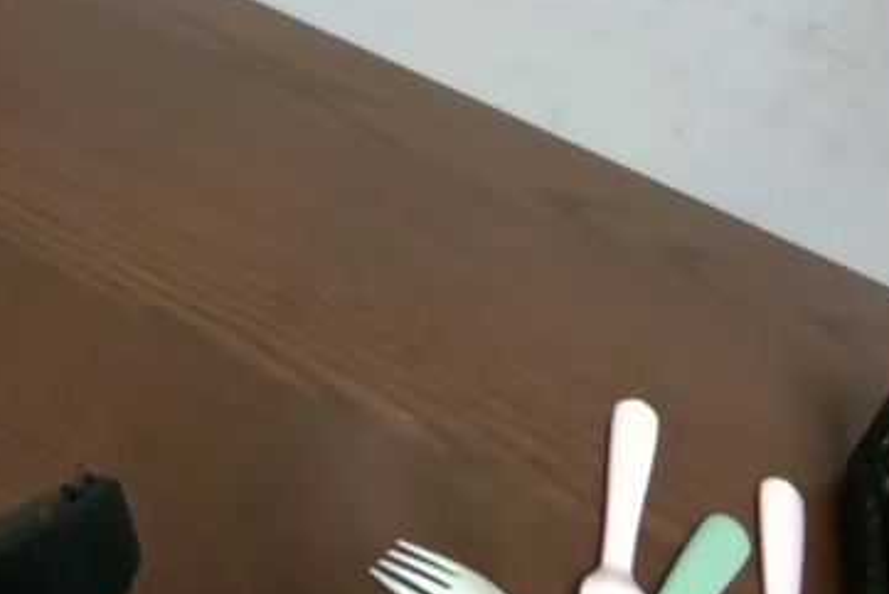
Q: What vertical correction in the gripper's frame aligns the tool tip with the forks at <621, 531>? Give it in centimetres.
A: The gripper should go 18.4 cm down.
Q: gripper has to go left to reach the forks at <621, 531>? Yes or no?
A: No.
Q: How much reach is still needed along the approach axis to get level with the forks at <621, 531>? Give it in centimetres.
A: Around 17.5 cm to go.
